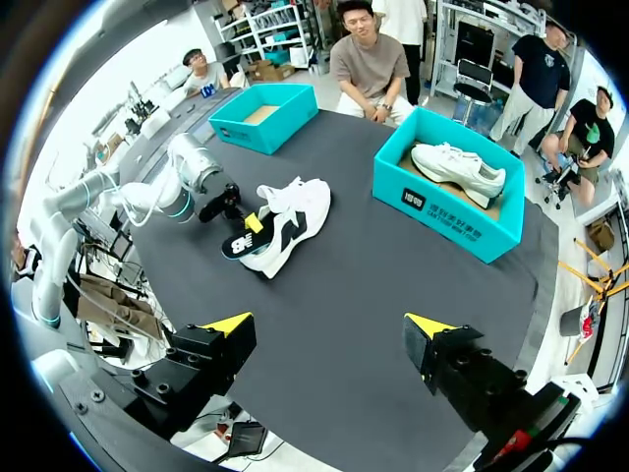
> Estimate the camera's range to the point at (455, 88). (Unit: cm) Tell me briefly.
115.4 centimetres or so.
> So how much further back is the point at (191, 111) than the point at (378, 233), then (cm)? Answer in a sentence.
The point at (191, 111) is 66.1 centimetres farther back.
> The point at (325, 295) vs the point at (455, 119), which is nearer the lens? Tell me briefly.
Going with the point at (325, 295).
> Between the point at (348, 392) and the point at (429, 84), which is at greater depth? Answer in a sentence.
That would be the point at (429, 84).
